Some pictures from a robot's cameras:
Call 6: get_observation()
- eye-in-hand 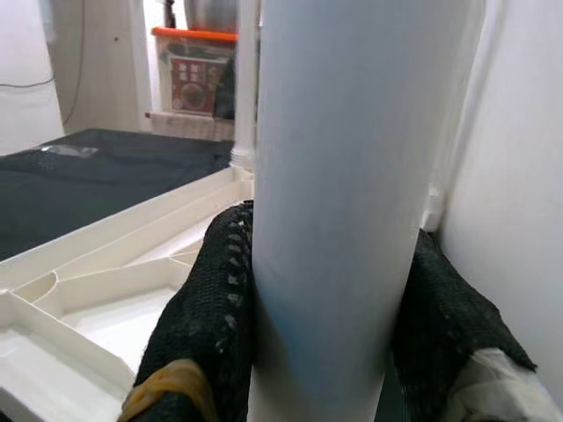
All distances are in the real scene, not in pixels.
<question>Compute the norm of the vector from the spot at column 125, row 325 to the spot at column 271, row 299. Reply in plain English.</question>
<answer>Roughly 262mm in a straight line.</answer>
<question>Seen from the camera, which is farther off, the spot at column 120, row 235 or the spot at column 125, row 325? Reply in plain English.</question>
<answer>The spot at column 120, row 235 lies farther out.</answer>
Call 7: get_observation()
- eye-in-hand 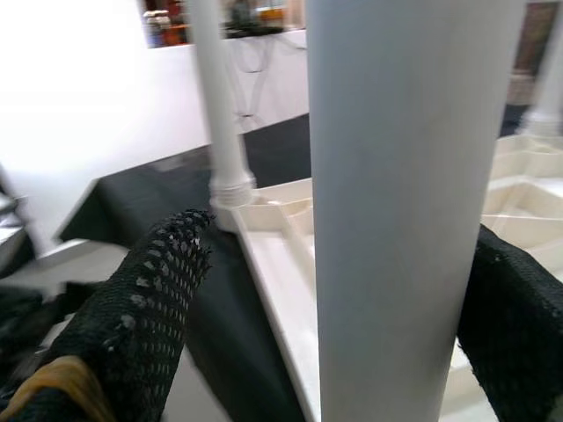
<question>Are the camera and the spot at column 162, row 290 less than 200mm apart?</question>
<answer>yes</answer>
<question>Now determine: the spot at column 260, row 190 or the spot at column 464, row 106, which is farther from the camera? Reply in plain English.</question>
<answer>Probably the spot at column 260, row 190.</answer>
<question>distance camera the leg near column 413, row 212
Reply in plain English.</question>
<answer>Estimated at 59mm.</answer>
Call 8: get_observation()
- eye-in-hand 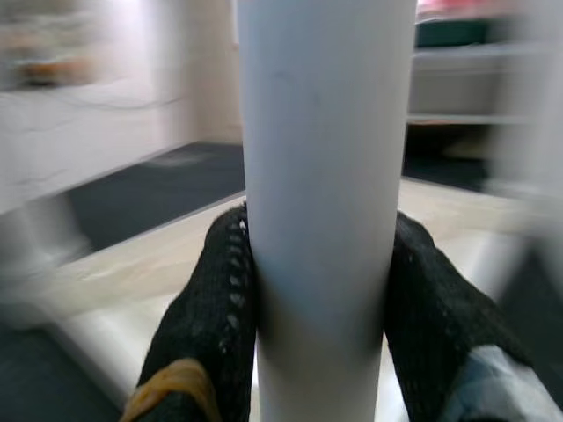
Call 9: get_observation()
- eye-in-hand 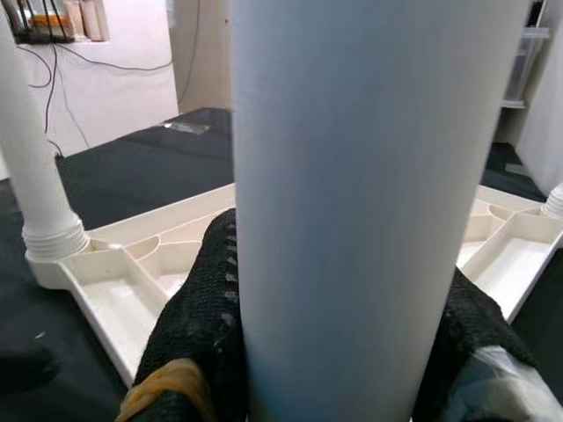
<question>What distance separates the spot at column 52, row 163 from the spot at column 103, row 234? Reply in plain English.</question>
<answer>Roughly 79mm.</answer>
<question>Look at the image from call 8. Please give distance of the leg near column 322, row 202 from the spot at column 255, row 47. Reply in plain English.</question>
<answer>~29mm</answer>
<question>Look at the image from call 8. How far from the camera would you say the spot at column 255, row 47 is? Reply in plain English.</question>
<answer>Somewhere near 61mm.</answer>
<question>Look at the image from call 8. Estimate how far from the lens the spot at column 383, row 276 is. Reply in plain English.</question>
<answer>The spot at column 383, row 276 sits about 71mm away.</answer>
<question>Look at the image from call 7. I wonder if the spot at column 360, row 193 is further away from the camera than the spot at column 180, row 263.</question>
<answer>no</answer>
